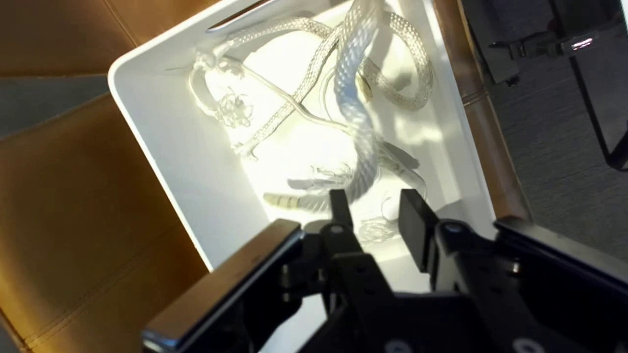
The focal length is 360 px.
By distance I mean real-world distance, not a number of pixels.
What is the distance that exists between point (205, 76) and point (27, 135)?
209mm

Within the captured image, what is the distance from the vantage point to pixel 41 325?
0.343 metres

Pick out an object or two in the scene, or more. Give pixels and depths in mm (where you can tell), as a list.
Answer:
- walls (187,157): 422 mm
- loose rope (351,83)

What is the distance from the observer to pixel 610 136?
0.437 meters

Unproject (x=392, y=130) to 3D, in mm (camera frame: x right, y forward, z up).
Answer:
(102, 460, 60)

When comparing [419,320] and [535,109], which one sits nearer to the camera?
[419,320]

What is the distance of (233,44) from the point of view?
1.419ft

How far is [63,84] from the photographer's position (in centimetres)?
40.5

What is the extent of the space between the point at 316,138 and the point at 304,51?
111 mm

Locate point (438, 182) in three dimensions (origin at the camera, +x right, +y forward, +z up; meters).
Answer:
(0.165, 0.472, -0.008)

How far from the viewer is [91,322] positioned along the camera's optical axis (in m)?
0.375

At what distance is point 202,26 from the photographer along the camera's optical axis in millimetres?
333

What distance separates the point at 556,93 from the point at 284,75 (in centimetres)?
101.2

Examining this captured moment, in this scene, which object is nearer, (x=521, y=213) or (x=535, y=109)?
(x=521, y=213)

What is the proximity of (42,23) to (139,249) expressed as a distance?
0.884 feet

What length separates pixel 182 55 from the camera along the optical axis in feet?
1.302

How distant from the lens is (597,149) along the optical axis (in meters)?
1.139

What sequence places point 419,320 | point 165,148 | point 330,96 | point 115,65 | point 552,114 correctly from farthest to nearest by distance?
point 552,114, point 330,96, point 165,148, point 115,65, point 419,320
